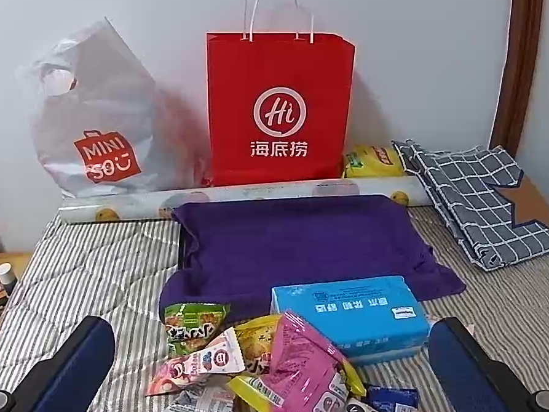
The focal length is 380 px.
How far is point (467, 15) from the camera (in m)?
0.654
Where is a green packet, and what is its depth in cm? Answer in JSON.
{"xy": [193, 323], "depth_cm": 35.5}
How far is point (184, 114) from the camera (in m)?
0.690
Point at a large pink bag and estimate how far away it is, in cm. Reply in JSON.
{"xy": [310, 385], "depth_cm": 27.3}
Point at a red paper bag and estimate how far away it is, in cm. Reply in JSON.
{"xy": [280, 108], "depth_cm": 58.5}
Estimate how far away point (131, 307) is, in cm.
43.8
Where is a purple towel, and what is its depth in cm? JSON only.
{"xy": [298, 243], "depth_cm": 55.0}
